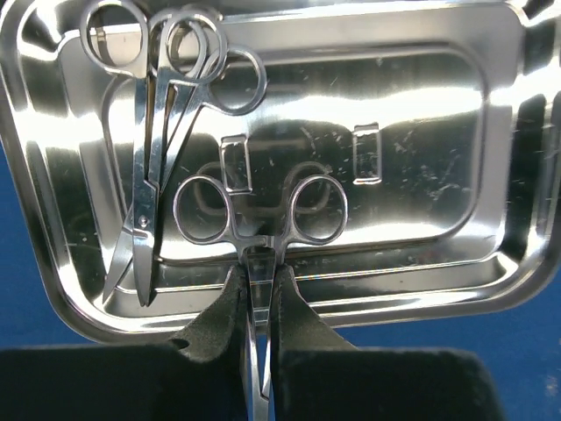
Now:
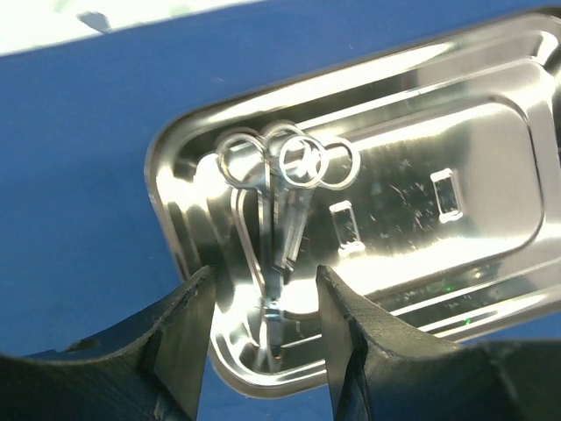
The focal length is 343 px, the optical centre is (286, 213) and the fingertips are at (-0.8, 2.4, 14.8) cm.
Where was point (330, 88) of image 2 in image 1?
out of view
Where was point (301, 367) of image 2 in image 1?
[170, 317]
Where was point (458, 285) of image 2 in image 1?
[359, 265]
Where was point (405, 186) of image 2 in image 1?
[319, 132]
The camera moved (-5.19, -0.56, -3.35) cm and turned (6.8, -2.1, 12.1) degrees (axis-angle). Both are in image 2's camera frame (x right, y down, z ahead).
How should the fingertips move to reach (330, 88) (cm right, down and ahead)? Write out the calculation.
Match in image 1: out of view, so can't triangulate
Depth: about 18.0 cm
Right of the camera = (x - centre x) * depth / focal length = (330 - 286) * 18.0 / 343 = 2.3 cm
Down from the camera = (y - centre y) * depth / focal length = (88 - 213) * 18.0 / 343 = -6.6 cm
From the fingertips = (right, down, depth) - fingertips = (2.3, -6.6, 18.0) - (-0.8, 2.4, 14.8) = (3.1, -9.0, 3.2) cm
Between the fingers? no
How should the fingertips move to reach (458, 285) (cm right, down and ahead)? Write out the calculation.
Match in image 1: (359, 265)
Lens distortion: small
Without the rotation = (359, 265) rotated by (-6.8, 2.1, -12.1) degrees = (388, 289)
Parallax in x = 388 - 458 = -70 px
Pixels from centre = 388 - 286 = 102 px
Depth = (focal length * move right - pixels from centre * move ahead) / parallax = (343 * (-5.19) - 102 * (-3.35)) / (-70) = (-1780.17 - (-341.7)) / (-70) = -1438.47 / (-70) = 20.5 cm
Right of the camera: about 10.4 cm
Down from the camera: about 4.4 cm
From the fingertips = (right, down, depth) - fingertips = (10.4, 4.4, 20.5) - (-0.8, 2.4, 14.8) = (11.2, 2.0, 5.7) cm
Between the fingers? no
